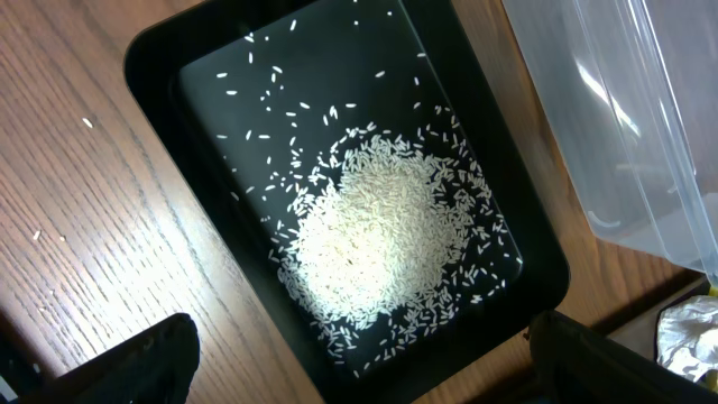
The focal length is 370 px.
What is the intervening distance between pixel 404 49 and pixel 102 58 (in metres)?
0.191

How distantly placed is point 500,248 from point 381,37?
0.583ft

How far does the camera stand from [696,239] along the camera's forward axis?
0.204m

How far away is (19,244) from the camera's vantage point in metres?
0.223

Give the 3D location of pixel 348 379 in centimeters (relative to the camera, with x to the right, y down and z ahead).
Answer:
(-1.0, 12.9, 26.5)

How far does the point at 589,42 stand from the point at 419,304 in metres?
0.201

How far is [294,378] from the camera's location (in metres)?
0.263

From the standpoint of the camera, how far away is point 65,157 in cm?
22.2

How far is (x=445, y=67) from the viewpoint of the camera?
25.0 centimetres

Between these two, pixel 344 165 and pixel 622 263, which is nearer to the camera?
pixel 344 165

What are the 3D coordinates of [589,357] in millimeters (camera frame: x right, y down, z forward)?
(45, 31, 72)

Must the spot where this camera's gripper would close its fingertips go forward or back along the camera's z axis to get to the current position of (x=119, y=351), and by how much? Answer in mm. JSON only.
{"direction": "back", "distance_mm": 25}

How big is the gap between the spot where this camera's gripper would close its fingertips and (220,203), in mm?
167

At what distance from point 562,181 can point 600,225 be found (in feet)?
0.146

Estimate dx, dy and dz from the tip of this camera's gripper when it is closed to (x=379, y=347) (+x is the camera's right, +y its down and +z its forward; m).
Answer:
(0.014, 0.073, 0.173)

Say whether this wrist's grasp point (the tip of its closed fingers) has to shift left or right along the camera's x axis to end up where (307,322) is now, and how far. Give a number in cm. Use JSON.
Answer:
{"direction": "left", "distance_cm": 3.7}

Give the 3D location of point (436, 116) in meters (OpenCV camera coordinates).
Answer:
(0.054, -0.062, 0.260)

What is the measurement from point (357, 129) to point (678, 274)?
313 mm

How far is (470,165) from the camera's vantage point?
0.268 m

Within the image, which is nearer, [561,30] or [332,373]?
[561,30]

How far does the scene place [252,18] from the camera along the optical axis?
8.72 inches

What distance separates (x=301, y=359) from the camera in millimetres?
246

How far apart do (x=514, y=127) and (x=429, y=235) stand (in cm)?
10.5

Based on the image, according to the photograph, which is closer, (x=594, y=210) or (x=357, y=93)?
(x=357, y=93)

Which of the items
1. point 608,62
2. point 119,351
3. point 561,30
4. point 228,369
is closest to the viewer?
point 119,351

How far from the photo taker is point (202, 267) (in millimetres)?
244

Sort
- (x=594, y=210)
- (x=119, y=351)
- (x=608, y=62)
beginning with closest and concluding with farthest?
(x=119, y=351) → (x=608, y=62) → (x=594, y=210)
